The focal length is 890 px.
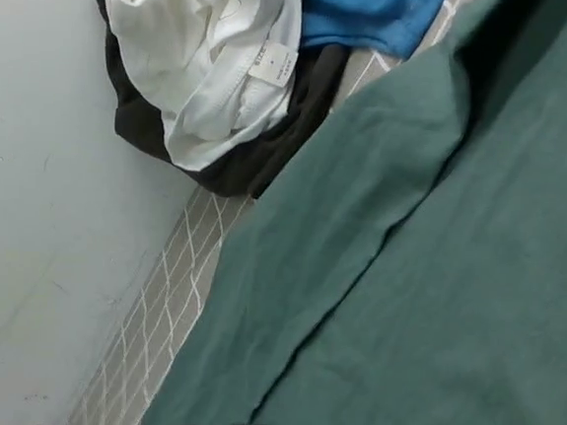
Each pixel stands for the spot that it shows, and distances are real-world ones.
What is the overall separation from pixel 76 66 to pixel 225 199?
17.8 cm

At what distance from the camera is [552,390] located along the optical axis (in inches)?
12.64

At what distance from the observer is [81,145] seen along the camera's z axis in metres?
0.805

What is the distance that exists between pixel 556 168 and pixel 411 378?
110mm

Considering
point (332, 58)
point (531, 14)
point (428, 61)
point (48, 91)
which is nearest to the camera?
point (531, 14)

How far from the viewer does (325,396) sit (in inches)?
18.19

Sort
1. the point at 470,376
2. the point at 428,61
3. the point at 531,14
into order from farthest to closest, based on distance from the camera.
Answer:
the point at 428,61
the point at 531,14
the point at 470,376

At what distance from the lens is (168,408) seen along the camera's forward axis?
2.140 feet

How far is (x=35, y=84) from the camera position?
770 millimetres

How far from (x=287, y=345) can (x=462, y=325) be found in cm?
15.3

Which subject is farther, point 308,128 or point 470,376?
point 308,128

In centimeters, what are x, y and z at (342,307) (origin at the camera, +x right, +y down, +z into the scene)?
(3.2, 5.1, 48.3)

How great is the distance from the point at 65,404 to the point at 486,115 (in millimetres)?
656

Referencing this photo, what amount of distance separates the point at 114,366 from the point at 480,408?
0.572m

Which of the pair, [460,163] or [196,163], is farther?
[196,163]

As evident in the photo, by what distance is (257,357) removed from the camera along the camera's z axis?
1.777 ft

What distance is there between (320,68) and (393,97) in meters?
0.130

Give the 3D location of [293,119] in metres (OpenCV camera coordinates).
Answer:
(0.006, -0.062, 0.606)

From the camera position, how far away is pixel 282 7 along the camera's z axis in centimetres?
59.2

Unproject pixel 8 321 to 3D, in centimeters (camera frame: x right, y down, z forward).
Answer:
(-27.7, 11.0, 87.8)

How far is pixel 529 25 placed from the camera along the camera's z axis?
1.373 feet

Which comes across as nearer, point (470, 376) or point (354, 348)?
point (470, 376)

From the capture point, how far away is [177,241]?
2.688ft
